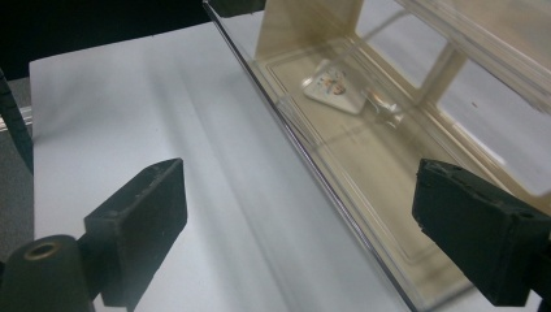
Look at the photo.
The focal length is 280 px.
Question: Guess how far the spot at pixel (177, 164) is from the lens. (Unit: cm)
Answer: roughly 8.8 cm

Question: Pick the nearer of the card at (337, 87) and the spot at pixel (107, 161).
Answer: the spot at pixel (107, 161)

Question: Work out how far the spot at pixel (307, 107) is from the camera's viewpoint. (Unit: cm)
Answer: roughly 26.6 cm

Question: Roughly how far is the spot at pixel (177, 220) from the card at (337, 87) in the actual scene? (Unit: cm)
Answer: roughly 23.2 cm

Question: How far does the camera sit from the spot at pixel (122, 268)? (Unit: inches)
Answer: roughly 2.5 in

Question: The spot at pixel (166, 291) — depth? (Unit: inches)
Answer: roughly 7.2 in

